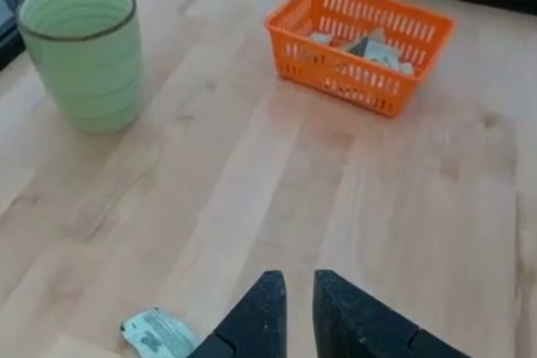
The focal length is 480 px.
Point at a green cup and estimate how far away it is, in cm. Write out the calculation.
Pixel: (77, 18)
Edge pixels: (32, 60), (140, 53)
Size in the image = √((140 − 32)² + (60 − 53)²) = 108 px
True size ≈ 7.8 cm
Distance = focal length × true size / size in the image = 480 × 7.8 / 108 = 34.7 cm
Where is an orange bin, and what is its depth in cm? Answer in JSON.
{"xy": [330, 9], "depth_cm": 50.0}
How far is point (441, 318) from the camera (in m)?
0.317
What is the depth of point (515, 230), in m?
0.365
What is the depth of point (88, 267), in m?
0.334
